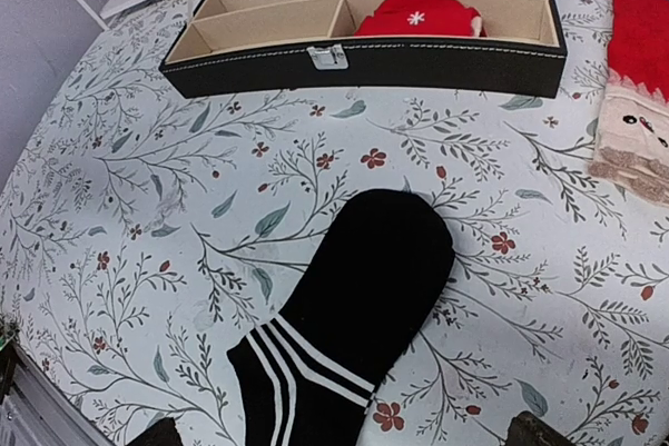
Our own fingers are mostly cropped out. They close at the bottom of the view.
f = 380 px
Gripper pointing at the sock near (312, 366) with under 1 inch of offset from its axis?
No
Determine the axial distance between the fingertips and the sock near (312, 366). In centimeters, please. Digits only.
10.5
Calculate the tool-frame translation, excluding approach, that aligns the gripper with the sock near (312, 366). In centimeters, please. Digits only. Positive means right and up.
-1.8, -6.9
